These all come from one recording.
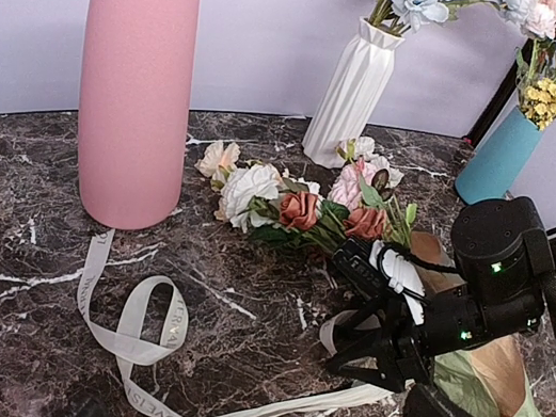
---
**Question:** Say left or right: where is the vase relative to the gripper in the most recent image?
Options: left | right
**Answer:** left

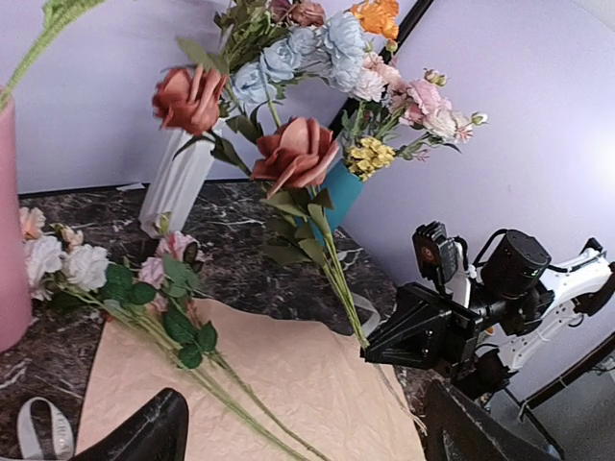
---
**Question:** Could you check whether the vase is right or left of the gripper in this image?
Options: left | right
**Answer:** left

